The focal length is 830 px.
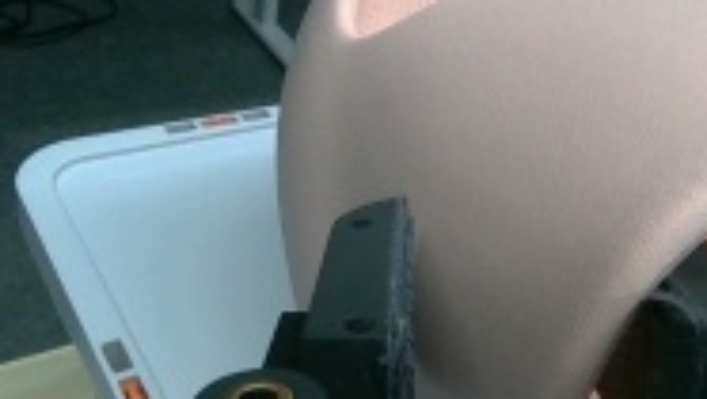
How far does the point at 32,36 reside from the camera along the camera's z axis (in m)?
1.986

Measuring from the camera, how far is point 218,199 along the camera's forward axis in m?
0.248

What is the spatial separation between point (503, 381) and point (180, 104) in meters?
1.833

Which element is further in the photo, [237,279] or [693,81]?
[237,279]

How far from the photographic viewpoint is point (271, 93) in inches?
77.47

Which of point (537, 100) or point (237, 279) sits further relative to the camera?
point (237, 279)

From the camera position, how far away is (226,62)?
6.717ft

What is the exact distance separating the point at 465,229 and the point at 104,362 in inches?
4.85

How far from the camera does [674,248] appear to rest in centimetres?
7.7

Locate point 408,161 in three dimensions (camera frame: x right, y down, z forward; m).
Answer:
(0.008, -0.005, 0.116)

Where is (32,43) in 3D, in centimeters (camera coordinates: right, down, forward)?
(-72.3, -35.4, 195.6)

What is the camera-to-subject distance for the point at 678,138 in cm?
8.2

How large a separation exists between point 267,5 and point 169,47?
10.66 inches

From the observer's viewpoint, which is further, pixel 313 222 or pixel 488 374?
pixel 313 222

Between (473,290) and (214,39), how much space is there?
6.918ft

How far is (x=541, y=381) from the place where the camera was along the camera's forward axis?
0.267 feet

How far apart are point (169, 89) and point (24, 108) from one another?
0.991 ft

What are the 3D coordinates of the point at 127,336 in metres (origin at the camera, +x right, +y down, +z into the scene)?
(-0.053, 0.032, 0.200)

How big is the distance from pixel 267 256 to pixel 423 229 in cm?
13.3

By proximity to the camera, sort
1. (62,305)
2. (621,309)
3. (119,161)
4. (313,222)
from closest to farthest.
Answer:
(621,309)
(313,222)
(62,305)
(119,161)

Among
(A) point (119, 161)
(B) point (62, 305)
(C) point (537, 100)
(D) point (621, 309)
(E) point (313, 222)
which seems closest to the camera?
(D) point (621, 309)

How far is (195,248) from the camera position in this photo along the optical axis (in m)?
0.229

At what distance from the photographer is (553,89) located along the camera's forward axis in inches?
3.82
